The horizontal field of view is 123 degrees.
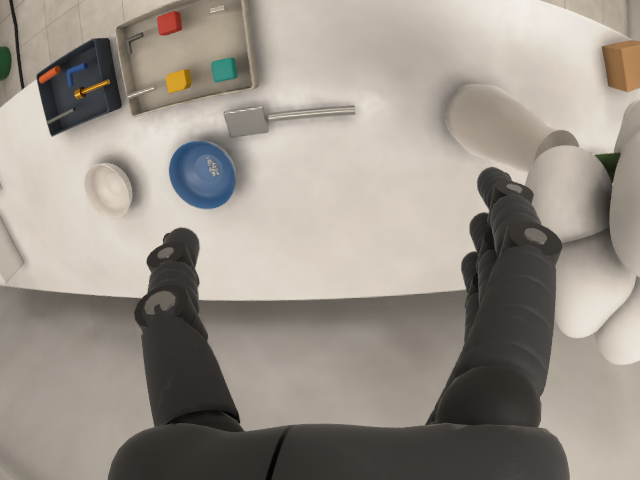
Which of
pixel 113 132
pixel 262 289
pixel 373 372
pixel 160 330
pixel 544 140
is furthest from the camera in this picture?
pixel 373 372

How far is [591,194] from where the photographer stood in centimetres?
12.9

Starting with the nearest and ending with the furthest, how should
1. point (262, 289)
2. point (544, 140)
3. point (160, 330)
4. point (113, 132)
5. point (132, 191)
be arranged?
point (160, 330), point (544, 140), point (113, 132), point (132, 191), point (262, 289)

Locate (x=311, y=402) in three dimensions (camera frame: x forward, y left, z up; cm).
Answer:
(68.9, 2.2, -41.9)

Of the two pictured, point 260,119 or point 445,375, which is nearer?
point 260,119

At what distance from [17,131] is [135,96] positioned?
1.574ft

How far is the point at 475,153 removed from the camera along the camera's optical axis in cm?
39.5

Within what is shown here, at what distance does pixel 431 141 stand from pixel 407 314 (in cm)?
60.5

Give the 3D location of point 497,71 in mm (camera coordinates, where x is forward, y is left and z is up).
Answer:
(389, -304, 289)

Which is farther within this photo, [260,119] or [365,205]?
[365,205]

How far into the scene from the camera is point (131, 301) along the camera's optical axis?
1.055 m

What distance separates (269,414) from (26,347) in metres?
1.199

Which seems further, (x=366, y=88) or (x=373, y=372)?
(x=373, y=372)

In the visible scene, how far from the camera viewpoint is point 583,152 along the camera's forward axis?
0.141 m

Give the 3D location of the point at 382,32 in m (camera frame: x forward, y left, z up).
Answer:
(0.377, -0.097, 0.322)

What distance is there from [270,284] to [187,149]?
35.1 cm

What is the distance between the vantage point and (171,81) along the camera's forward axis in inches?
14.82

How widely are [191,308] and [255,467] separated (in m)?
0.074

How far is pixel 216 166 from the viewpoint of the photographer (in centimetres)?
51.0

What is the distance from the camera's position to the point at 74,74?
392 millimetres

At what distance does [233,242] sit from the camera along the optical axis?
0.612 metres

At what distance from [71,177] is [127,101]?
272mm

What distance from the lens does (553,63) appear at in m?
0.358
